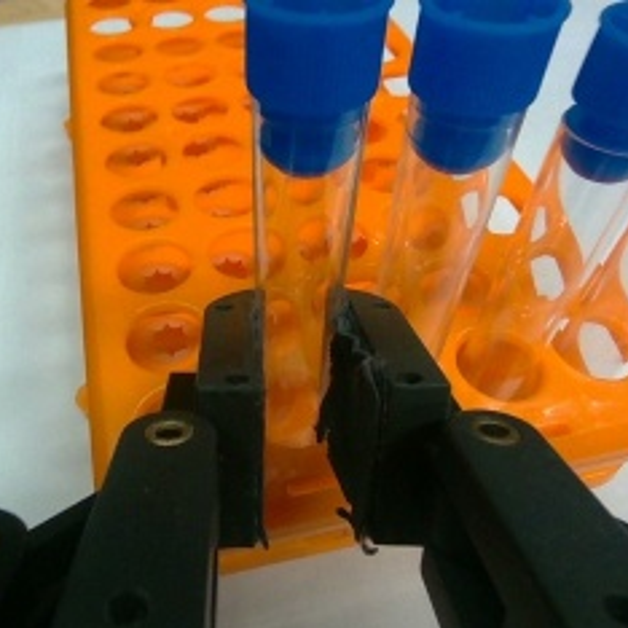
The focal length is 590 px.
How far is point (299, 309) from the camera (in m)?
0.080
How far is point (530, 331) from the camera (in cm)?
11.3
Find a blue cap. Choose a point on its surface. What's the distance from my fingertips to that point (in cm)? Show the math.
Where the fingertips would meet: pixel (291, 362), depth: about 11.4 cm
Blue cap: pixel (315, 38), depth: about 5.5 cm
Ahead = object depth - fingertip depth = 5.5 - 11.4 = -5.9 cm
Right of the fingertips: about -0.3 cm
Down from the fingertips: about -3.4 cm
Distance = sqrt(ahead^2 + right^2 + down^2) = sqrt((-5.9)^2 + (-0.3)^2 + (-3.4)^2) = 6.8 cm
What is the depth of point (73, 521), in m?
0.070
